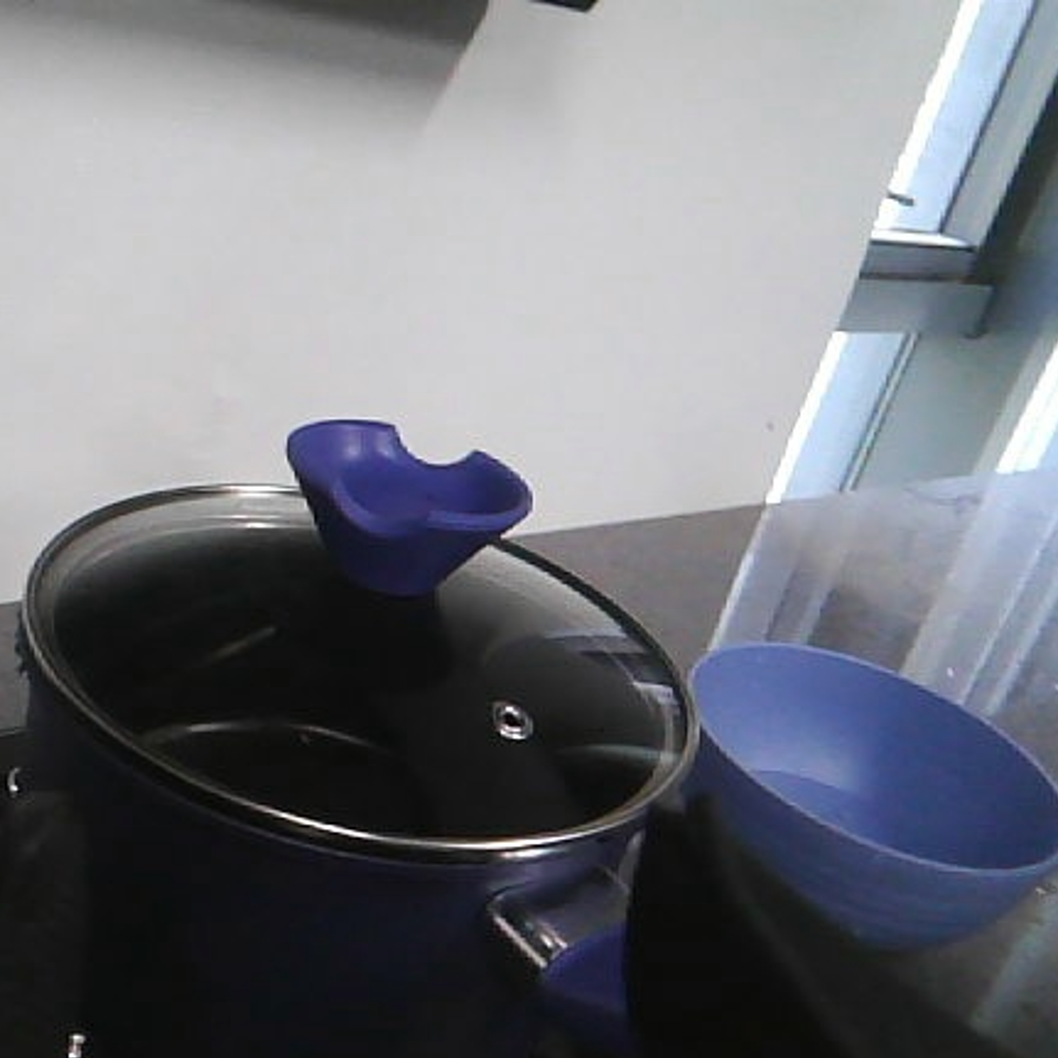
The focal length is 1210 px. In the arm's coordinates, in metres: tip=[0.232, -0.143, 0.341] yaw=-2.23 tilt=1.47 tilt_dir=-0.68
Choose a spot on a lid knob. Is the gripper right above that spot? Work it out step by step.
Lid knob: at (398, 516)
Going straight down, the gripper lands: below the image
Error right in the image ≈ 0.017 m
Error up in the image ≈ 0.170 m
Image right, in the arm's axes = (cos(yaw), sin(yaw)) = (cos(-2.23), sin(-2.23)) = (-0.612, -0.790)
Image up, in the arm's axes = (-sin(yaw), cos(yaw)) = (0.790, -0.612)
Move = error right · image right + error up · image up = 0.017 · (-0.612, -0.790) + 0.170 · (0.790, -0.612) = (0.124, -0.117) m
Goal = tip + move = (0.232, -0.143) + (0.124, -0.117) = (0.356, -0.260) m
Length of the move = √(0.124² + (-0.117)²) = 0.170 m
Lined up (within 0.02 m)? 0.170 ≥ 0.02, so no
